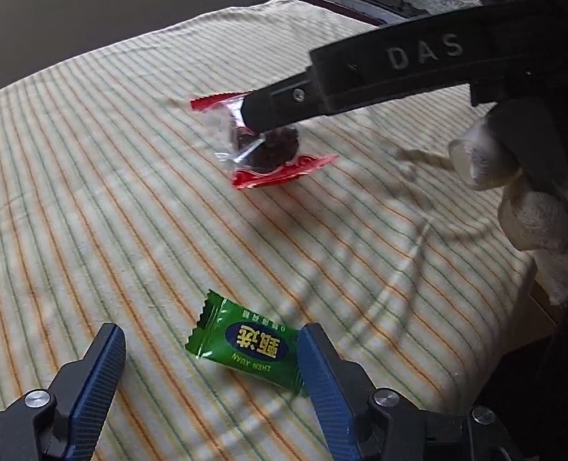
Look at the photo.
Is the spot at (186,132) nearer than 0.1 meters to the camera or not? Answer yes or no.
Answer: no
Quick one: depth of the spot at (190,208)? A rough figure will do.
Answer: around 0.16 meters
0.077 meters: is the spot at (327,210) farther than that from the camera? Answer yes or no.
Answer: yes
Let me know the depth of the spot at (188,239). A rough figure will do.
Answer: around 0.15 meters
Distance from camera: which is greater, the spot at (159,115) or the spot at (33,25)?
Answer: the spot at (33,25)
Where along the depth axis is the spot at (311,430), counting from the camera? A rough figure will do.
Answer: around 0.11 meters
